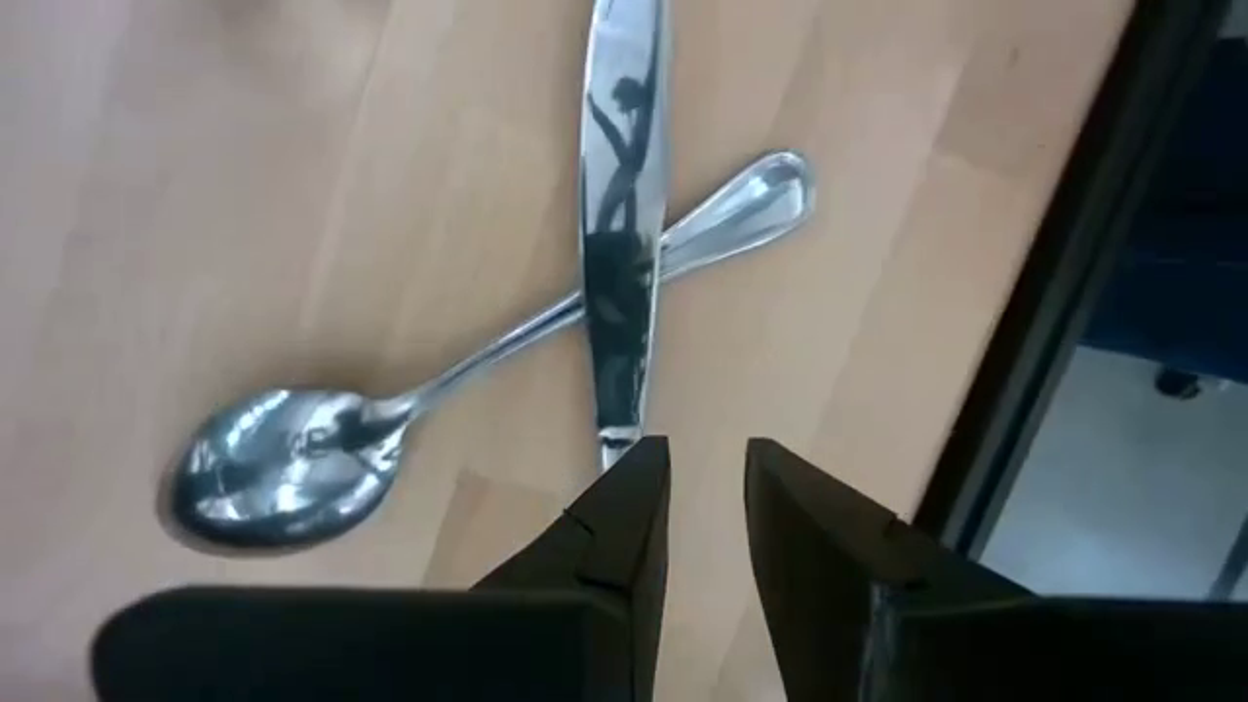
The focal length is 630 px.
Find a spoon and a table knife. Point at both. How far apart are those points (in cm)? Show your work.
Spoon: pixel (287, 467), depth ≈ 15.7 cm
Table knife: pixel (626, 57), depth ≈ 15.7 cm
Gap across the image ≈ 13.3 cm
Depth gap = 15.7 - 15.7 = 0.0 cm
Straight-line distance = √(gap across the image² + depth gap²) = √(13.3² + 0.0²) = 13.3 cm
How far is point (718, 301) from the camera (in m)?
0.18
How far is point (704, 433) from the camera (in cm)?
18.9
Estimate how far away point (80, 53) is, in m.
0.13
